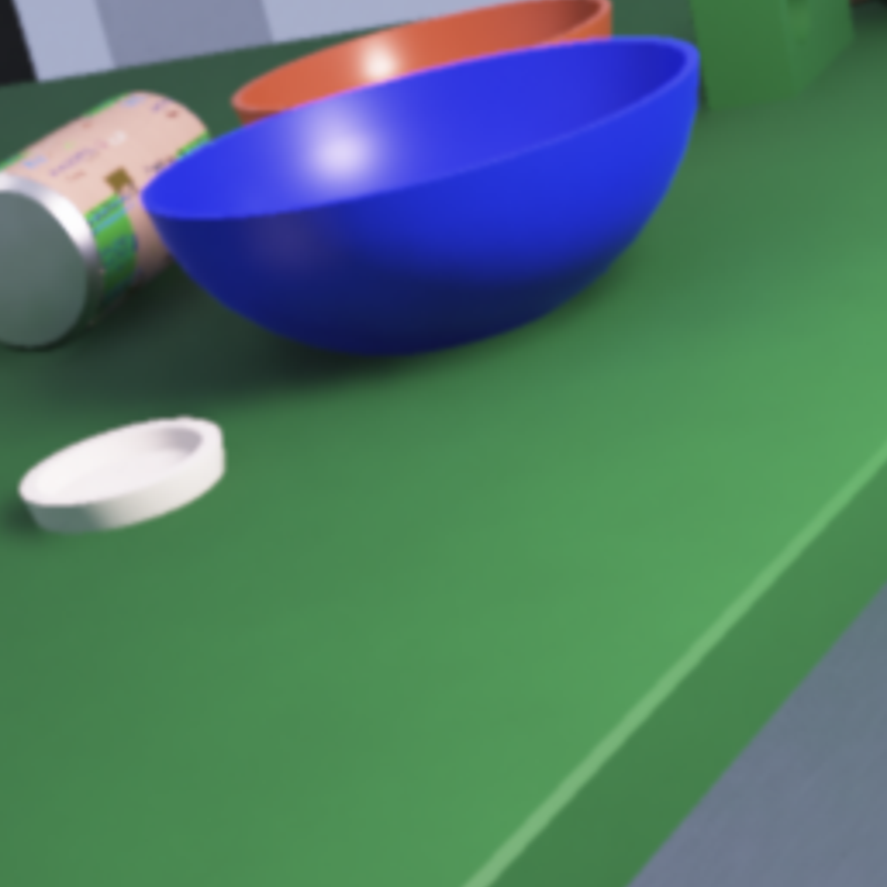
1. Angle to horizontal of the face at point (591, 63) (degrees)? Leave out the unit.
77
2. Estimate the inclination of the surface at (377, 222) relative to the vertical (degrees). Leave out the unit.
14
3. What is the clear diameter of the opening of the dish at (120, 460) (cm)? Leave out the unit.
5
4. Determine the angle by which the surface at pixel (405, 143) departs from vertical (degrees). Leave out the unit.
25
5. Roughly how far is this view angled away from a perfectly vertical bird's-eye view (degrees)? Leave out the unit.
71
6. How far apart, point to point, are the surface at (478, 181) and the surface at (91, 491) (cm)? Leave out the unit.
14
